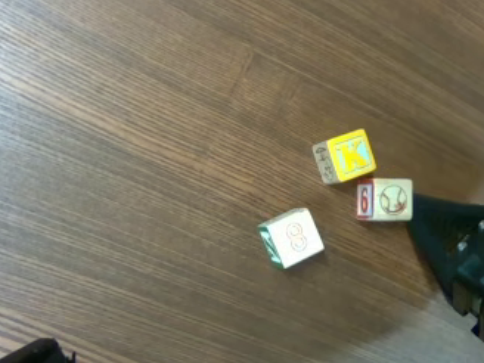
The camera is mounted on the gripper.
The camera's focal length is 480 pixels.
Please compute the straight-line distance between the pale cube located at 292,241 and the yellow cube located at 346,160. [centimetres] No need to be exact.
About 6cm
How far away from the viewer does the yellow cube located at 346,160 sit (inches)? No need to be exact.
About 13in
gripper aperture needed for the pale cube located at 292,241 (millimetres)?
About 33mm
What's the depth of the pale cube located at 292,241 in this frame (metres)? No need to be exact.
About 0.31m
